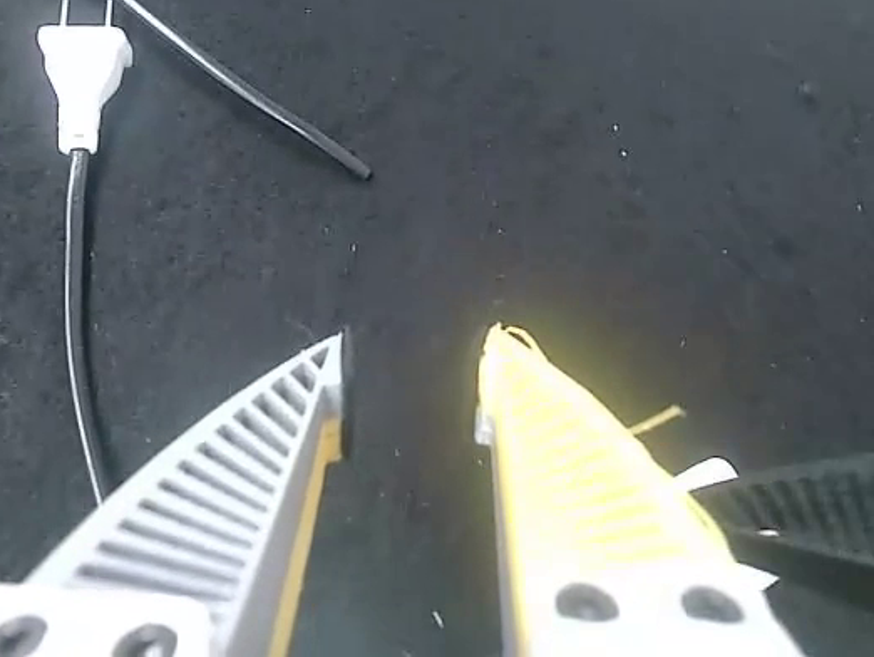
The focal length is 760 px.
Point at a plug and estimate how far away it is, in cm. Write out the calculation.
Pixel: (86, 57)
Edge pixels: (51, 81), (129, 65)
Size in pixels = √((129 - 51)² + (81 - 65)²) = 80 px
Actual size ≈ 2.3 cm
Distance = focal length × actual size / size in pixels = 760 × 2.3 / 80 = 21.8 cm
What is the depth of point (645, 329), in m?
0.22
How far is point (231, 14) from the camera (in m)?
0.25
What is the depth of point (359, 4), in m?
0.27
